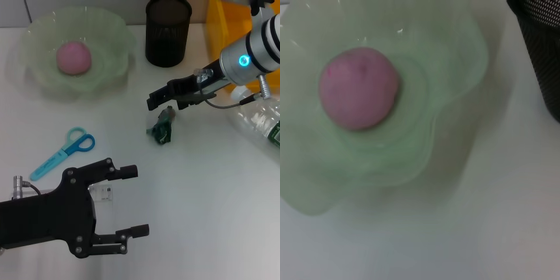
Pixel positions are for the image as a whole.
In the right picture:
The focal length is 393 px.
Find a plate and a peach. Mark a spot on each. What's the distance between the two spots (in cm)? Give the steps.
Plate: pixel (283, 149), depth ≈ 31.9 cm
Peach: pixel (359, 87), depth ≈ 29.0 cm
Gap across the image ≈ 7.8 cm
Depth gap = 31.9 − 29.0 = 2.9 cm
Total distance = √(gap across the image² + depth gap²) = √(7.8² + 2.9²) = 8.3 cm
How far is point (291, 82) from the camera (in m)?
0.354
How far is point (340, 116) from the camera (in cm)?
30.3
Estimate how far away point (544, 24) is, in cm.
16.9
